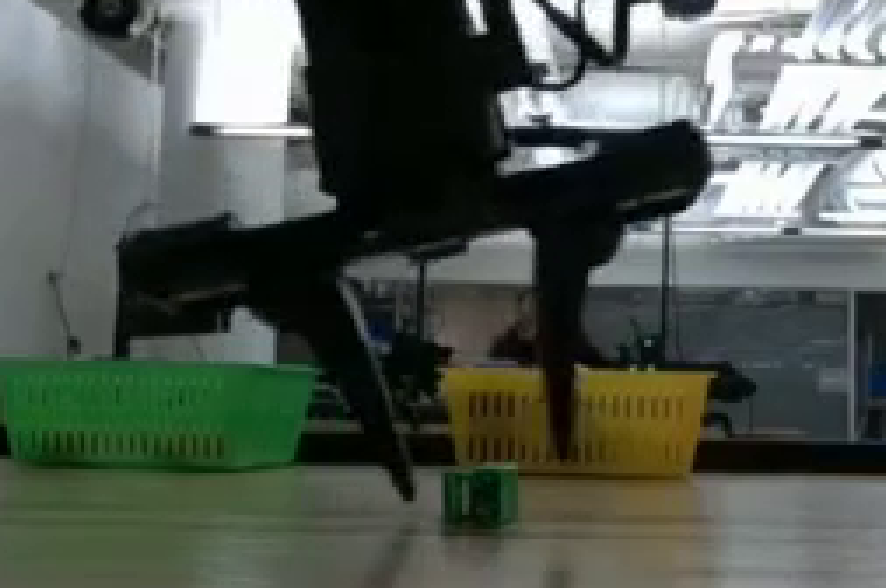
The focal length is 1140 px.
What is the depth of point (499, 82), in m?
0.305
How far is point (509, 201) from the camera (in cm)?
37.4
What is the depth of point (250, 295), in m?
0.341
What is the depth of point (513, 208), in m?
0.375
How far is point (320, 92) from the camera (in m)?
0.297
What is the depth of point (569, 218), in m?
0.349
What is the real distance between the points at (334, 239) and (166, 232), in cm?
5.2
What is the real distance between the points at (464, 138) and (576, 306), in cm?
7.8
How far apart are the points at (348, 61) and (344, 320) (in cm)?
8.9
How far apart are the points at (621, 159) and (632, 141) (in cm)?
0.7
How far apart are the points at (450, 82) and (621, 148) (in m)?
0.070
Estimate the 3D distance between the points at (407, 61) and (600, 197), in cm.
9.3
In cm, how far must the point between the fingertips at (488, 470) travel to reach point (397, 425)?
3.2
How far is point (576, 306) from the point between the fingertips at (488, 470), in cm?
6.0
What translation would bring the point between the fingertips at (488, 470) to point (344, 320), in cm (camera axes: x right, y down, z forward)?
-4.3, -4.8, -1.3
